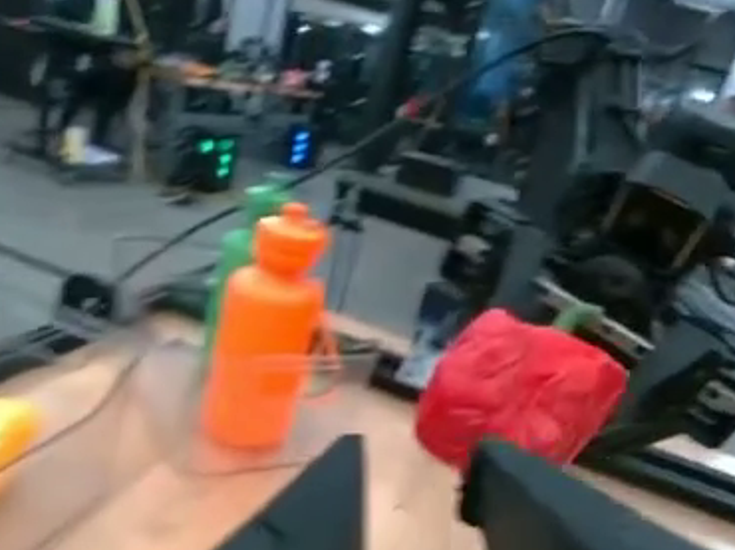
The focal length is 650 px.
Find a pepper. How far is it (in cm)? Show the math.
Pixel: (519, 386)
Edge pixels: (457, 334), (584, 446)
Apparent size = sqrt((584 - 457)**2 + (446 - 334)**2) = 169 px
Actual size ~ 7.4 cm
Distance from the camera = focal length * actual size / apparent size = 650 * 7.4 / 169 = 28.5 cm
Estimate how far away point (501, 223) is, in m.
0.356
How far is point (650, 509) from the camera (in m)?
0.605
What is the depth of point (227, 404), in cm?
49.7
